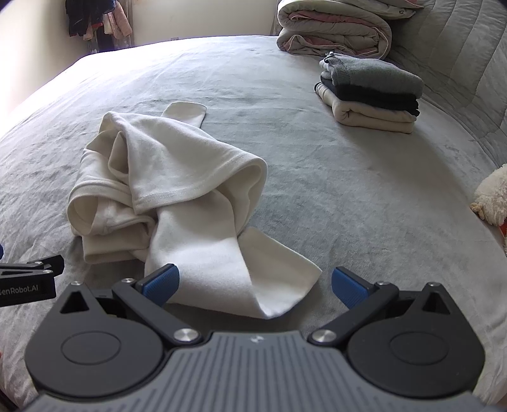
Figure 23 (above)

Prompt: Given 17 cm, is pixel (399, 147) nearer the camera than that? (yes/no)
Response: no

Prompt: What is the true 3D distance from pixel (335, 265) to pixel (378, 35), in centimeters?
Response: The real-world distance between pixel (335, 265) and pixel (378, 35) is approximately 104.2 cm.

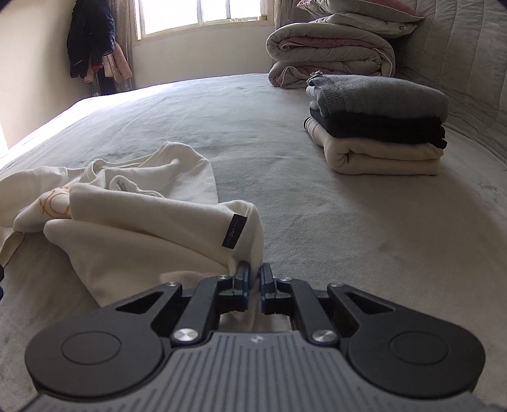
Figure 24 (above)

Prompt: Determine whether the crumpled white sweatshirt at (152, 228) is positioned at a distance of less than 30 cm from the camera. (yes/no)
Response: yes

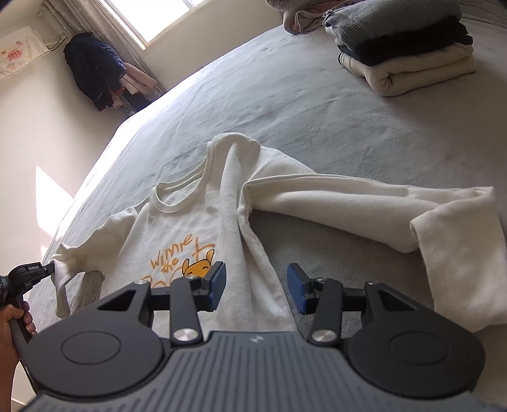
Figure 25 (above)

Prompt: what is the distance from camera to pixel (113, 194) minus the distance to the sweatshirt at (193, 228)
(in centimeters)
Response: The depth of pixel (113, 194) exceeds that of the sweatshirt at (193, 228) by 32.2 cm.

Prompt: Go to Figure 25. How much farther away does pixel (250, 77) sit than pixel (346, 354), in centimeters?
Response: Seen from the camera, pixel (250, 77) lies further off than pixel (346, 354) by about 52.6 cm.

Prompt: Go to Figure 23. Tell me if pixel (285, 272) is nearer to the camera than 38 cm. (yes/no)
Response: yes

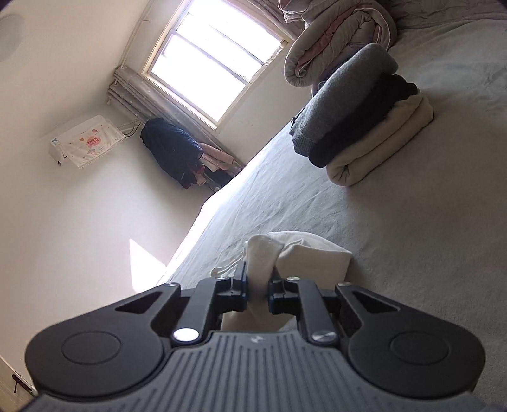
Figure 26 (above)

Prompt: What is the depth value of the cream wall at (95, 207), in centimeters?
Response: From the lens, the cream wall at (95, 207) is about 197.0 cm away.

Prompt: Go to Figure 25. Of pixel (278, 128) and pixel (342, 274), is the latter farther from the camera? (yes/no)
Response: no

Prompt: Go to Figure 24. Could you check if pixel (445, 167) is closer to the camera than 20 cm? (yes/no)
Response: no

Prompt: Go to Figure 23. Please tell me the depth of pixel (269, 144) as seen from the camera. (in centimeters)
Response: The estimated depth of pixel (269, 144) from the camera is 35.7 cm.

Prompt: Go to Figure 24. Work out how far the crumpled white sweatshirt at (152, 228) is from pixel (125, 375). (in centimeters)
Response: The distance separating the crumpled white sweatshirt at (152, 228) and pixel (125, 375) is roughly 11.3 cm.

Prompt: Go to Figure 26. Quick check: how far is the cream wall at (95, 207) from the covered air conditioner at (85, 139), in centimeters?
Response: In the real scene, the cream wall at (95, 207) and the covered air conditioner at (85, 139) are separated by 83.4 cm, point to point.

